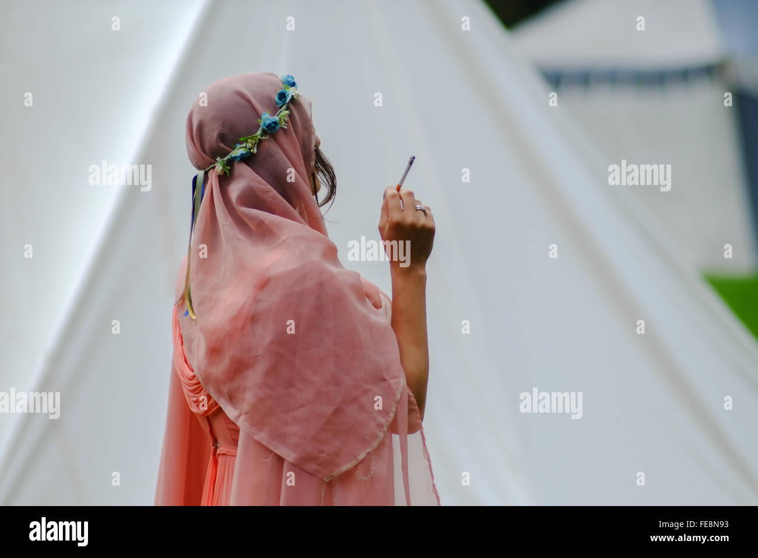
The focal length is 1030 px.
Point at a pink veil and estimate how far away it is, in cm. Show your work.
Position in the image: (283, 323)
Opposite edges: (217, 83), (341, 502)
Apparent span = sqrt((341 - 217)^2 + (502 - 83)^2) = 437 px
Actual span: about 76.0 cm
Distance from the camera = focal length * actual span / apparent span = 1030 * 76.0 / 437 = 179.1 cm
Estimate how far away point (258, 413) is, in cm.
177.3
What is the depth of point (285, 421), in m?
1.768
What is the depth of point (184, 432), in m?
2.067
